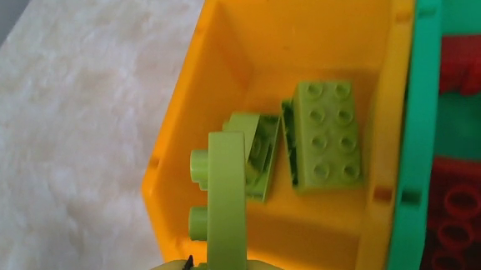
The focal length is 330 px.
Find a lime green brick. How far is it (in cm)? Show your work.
Position in the image: (319, 116)
Edge pixels: (316, 82), (326, 188)
Size in the image = √((326 - 316)² + (188 - 82)²) = 106 px
Physical size ≈ 6.1 cm
Distance = focal length × physical size / size in the image = 330 × 6.1 / 106 = 19.0 cm
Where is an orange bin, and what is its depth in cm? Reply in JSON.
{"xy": [268, 37], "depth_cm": 23.0}
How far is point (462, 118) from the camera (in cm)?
19.5
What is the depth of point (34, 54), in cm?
42.2
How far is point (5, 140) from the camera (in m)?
0.378
